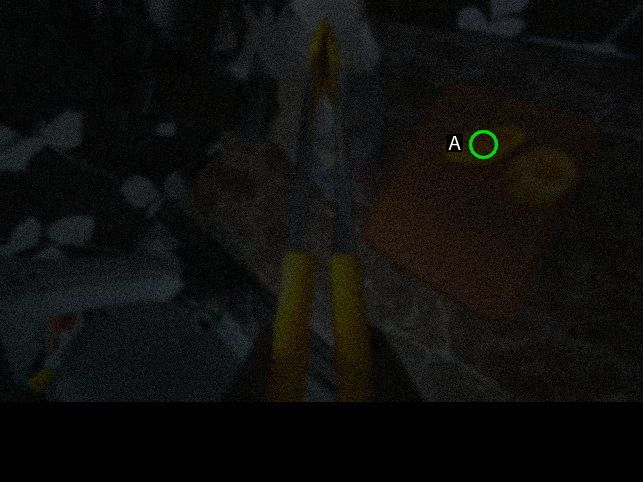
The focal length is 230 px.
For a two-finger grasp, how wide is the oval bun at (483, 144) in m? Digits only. 0.062
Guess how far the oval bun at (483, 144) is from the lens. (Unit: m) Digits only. 0.402
